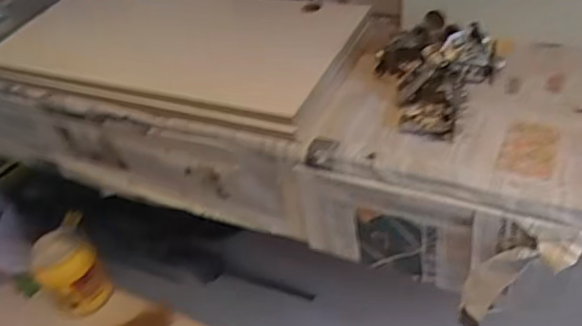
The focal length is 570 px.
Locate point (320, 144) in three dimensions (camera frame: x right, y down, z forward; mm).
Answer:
(40, -24, 759)

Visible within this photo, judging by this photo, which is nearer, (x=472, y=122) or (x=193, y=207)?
(x=472, y=122)

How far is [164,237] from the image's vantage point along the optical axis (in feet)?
5.621

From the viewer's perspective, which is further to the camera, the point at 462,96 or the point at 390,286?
the point at 390,286

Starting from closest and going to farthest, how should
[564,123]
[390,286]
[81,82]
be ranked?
1. [564,123]
2. [81,82]
3. [390,286]

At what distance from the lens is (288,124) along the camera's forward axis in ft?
2.510

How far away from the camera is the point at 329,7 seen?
36.34 inches

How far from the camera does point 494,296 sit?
711 millimetres

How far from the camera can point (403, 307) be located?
137.8 cm

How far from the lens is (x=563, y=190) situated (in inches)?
24.88

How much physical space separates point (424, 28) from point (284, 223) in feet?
1.190

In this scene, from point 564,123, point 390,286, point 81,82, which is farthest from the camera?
point 390,286

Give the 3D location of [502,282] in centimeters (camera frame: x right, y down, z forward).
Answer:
(26.0, 14.7, 69.2)

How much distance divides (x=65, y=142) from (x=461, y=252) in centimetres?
71.1

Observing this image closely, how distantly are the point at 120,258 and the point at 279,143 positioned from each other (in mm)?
1092

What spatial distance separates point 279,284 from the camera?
147.4 cm

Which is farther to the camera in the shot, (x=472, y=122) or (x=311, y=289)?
(x=311, y=289)

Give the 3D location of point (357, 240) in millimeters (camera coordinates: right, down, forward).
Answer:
(96, 113, 821)

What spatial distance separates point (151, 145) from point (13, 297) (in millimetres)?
990

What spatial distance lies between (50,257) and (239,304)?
0.504 meters

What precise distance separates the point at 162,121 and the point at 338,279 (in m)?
0.718

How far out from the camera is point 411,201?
715 millimetres

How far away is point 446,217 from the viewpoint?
0.700m
